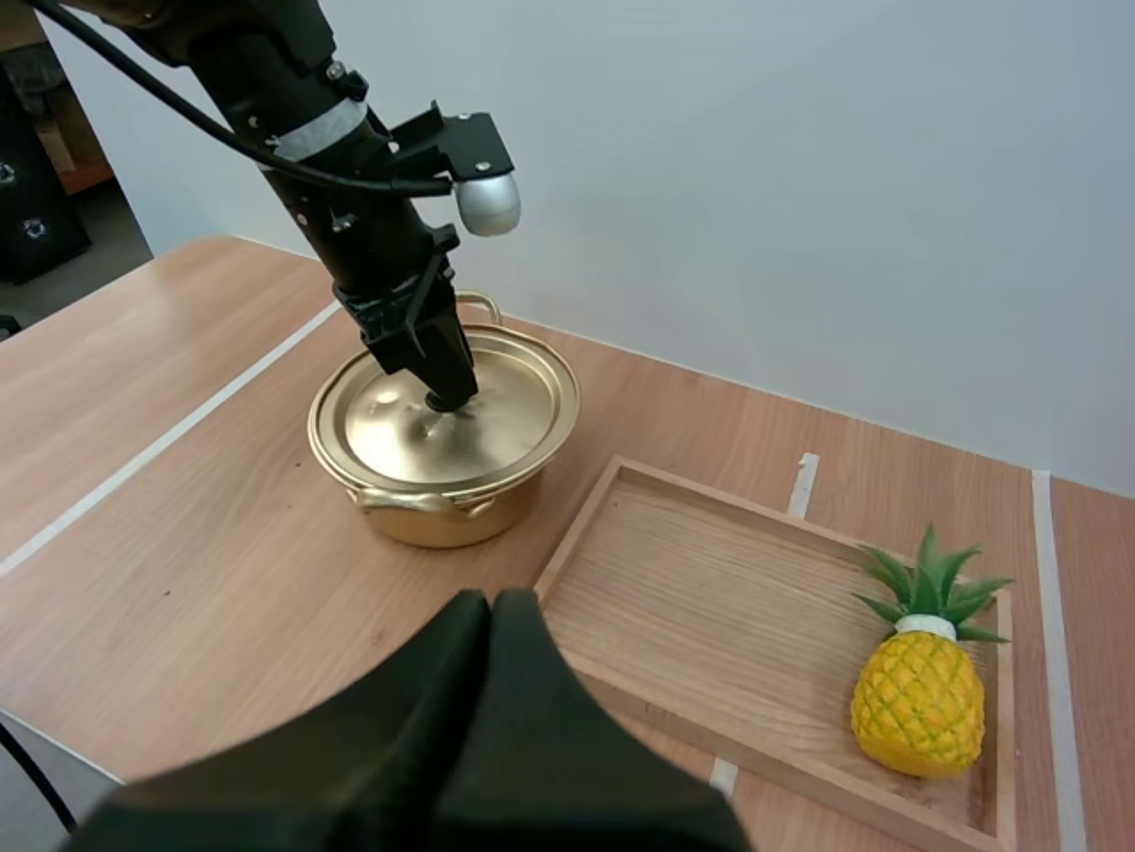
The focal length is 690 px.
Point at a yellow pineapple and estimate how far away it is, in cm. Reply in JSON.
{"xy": [919, 696], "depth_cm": 32.1}
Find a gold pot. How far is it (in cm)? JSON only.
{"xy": [444, 480], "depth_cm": 40.0}
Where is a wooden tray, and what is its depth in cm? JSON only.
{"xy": [703, 611], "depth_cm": 41.6}
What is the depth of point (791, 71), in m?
0.422
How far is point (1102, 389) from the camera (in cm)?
46.6
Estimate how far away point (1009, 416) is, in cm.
50.6
